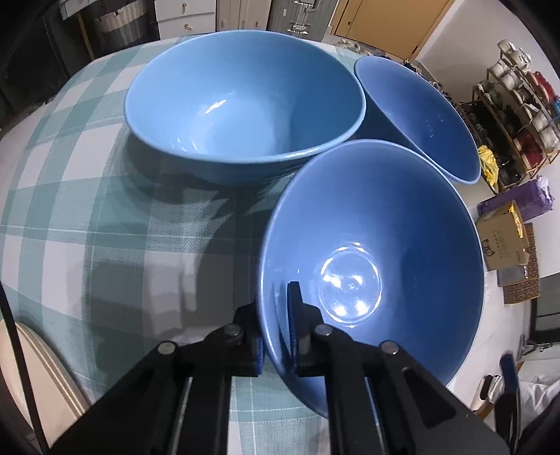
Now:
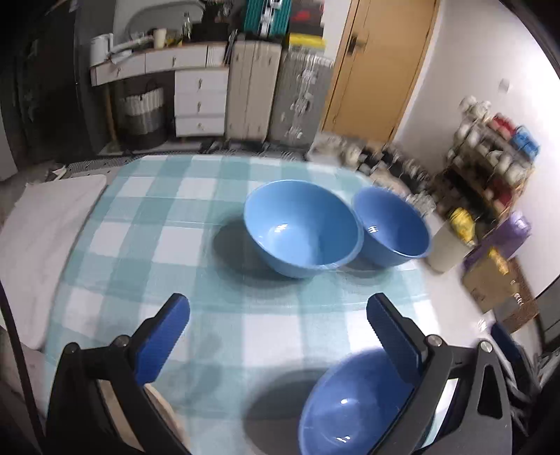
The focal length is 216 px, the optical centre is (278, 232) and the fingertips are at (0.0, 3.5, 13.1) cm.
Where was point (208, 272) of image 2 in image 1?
[112, 184]
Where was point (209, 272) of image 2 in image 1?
[113, 184]
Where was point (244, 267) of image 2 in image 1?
[161, 173]
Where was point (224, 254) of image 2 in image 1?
[136, 157]
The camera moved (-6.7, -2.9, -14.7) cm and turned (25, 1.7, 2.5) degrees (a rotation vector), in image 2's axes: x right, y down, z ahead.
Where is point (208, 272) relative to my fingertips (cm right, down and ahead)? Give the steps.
Same point in image 1: (112, 184)
Lens distortion: too large to triangulate
Estimated depth ≈ 30.9 cm
Right of the camera ≈ -10.5 cm
Down from the camera ≈ 6.1 cm
Offset = (right, down, depth) - fingertips = (-10.5, 6.1, 30.9) - (0.0, 3.5, 13.1) = (-10.5, 2.6, 17.8) cm
Between the fingers? no
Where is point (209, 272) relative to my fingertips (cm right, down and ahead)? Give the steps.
Same point in image 1: (113, 184)
Lens distortion: too large to triangulate
Estimated depth ≈ 31.0 cm
Right of the camera ≈ -10.4 cm
Down from the camera ≈ 6.1 cm
Offset = (right, down, depth) - fingertips = (-10.4, 6.1, 31.0) - (0.0, 3.5, 13.1) = (-10.4, 2.6, 17.9) cm
Between the fingers? no
